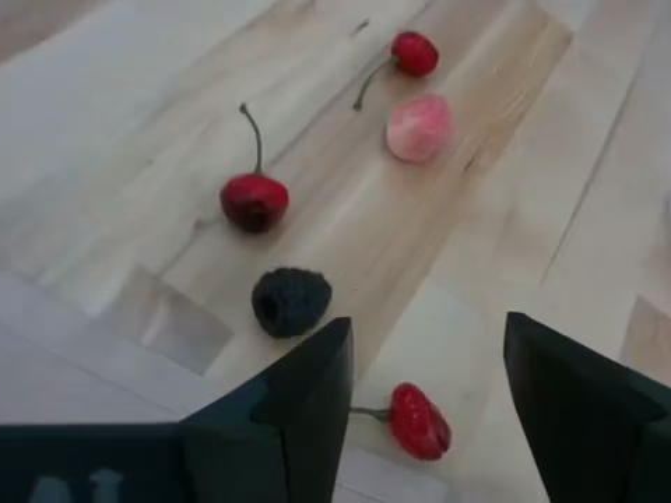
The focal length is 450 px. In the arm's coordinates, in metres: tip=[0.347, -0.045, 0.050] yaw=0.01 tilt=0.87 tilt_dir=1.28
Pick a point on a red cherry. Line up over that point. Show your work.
Red cherry: at (420, 422)
Where the gripper would land: (363, 379)
Error right in the picture ≈ 0.016 m
Error up in the picture ≈ -0.015 m
Picture right, in the arm's axes = (cos(yaw), sin(yaw)) = (cos(0.01), sin(0.01)) = (1.000, 0.010)
Picture up, in the arm's axes = (-sin(yaw), cos(yaw)) = (-0.010, 1.000)
Move = error right · picture right + error up · picture up = 0.016 · (1.000, 0.010) + (-0.015) · (-0.010, 1.000) = (0.016, -0.015) m
Goal = tip + move = (0.347, -0.045) + (0.016, -0.015) = (0.363, -0.060) m
Length of the move = √(0.016² + (-0.015)²) = 0.022 m
Lined up before the move (within 0.02 m)? 0.022 ≥ 0.02, so no
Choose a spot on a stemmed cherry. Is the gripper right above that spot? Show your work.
Stemmed cherry: at (255, 203)
Where the gripper would land: (363, 379)
Error right in the picture ≈ -0.044 m
Error up in the picture ≈ 0.053 m
Picture right, in the arm's axes = (cos(yaw), sin(yaw)) = (cos(0.01), sin(0.01)) = (1.000, 0.010)
Picture up, in the arm's axes = (-sin(yaw), cos(yaw)) = (-0.010, 1.000)
Move = error right · picture right + error up · picture up = -0.044 · (1.000, 0.010) + 0.053 · (-0.010, 1.000) = (-0.045, 0.053) m
Goal = tip + move = (0.347, -0.045) + (-0.045, 0.053) = (0.302, 0.008) m
Length of the move = √((-0.045)² + 0.053²) = 0.070 m
Lined up (within 0.02 m)? 0.070 ≥ 0.02, so no
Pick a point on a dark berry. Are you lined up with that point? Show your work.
Dark berry: at (291, 302)
Where the gripper would land: (363, 379)
Error right in the picture ≈ -0.029 m
Error up in the picture ≈ 0.018 m
Picture right, in the arm's axes = (cos(yaw), sin(yaw)) = (cos(0.01), sin(0.01)) = (1.000, 0.010)
Picture up, in the arm's axes = (-sin(yaw), cos(yaw)) = (-0.010, 1.000)
Move = error right · picture right + error up · picture up = -0.029 · (1.000, 0.010) + 0.018 · (-0.010, 1.000) = (-0.029, 0.018) m
Goal = tip + move = (0.347, -0.045) + (-0.029, 0.018) = (0.318, -0.027) m
Length of the move = √((-0.029)² + 0.018²) = 0.034 m
Lined up (within 0.02 m)? 0.034 ≥ 0.02, so no
